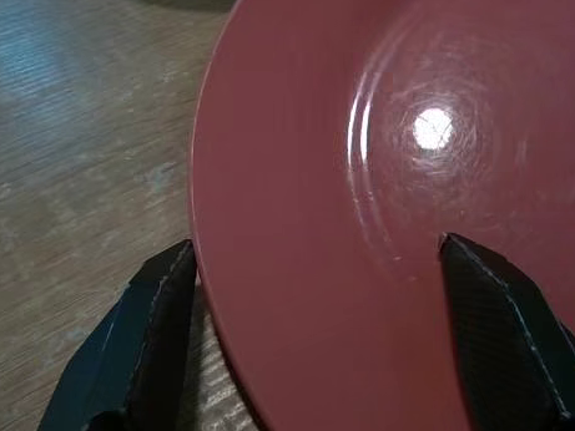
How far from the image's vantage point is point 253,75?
0.390 ft

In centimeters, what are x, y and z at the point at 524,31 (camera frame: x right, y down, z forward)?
(6.2, -4.8, 13.2)

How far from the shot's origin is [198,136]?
0.358ft

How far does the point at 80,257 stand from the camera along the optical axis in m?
0.12

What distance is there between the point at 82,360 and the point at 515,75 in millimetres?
117

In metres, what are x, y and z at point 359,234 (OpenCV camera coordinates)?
(0.016, 0.004, 0.114)

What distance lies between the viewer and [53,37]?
16.5 cm

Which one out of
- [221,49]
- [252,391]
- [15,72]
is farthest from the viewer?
[15,72]

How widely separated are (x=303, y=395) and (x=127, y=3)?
151mm

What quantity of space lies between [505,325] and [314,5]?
0.09m

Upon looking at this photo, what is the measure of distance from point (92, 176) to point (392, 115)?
8.0cm

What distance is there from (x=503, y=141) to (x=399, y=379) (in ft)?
0.20

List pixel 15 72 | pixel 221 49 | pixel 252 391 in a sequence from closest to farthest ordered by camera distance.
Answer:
pixel 252 391
pixel 221 49
pixel 15 72

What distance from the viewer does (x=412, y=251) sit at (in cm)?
11.3

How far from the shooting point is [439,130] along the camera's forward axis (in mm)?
122

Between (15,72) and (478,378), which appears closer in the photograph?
(478,378)

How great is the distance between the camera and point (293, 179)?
11.4 centimetres

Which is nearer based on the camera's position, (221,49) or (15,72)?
(221,49)

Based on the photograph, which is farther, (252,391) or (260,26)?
(260,26)

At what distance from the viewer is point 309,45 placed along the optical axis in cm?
12.6

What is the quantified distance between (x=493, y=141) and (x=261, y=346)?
0.07 m

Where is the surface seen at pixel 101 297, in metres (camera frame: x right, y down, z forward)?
(-0.043, 0.019, 0.119)

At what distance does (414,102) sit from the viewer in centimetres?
12.6
